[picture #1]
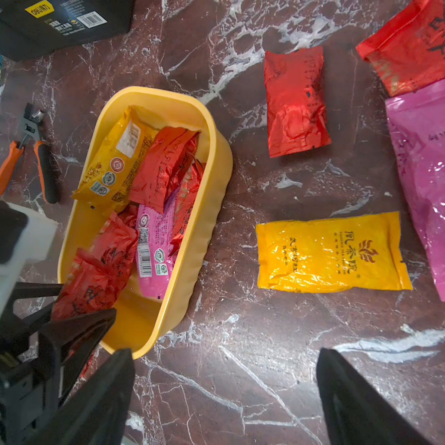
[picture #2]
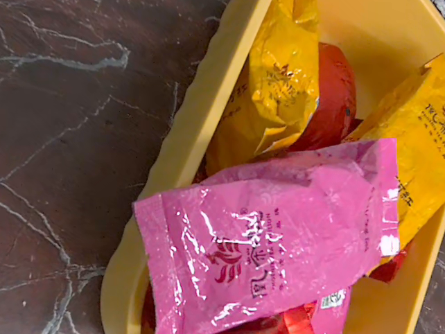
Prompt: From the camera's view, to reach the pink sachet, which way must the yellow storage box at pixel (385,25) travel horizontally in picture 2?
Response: Left.

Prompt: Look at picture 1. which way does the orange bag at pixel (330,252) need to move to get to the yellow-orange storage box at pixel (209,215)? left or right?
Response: Left.

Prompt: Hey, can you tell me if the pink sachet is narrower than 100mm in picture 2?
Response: Yes.

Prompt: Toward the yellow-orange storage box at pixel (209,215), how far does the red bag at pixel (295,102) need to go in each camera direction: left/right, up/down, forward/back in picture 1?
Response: Left by 78mm, then down by 91mm, then forward by 29mm.

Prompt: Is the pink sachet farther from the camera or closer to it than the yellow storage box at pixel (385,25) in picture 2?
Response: Closer.

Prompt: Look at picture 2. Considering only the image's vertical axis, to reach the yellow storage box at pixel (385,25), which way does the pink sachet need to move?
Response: Up.

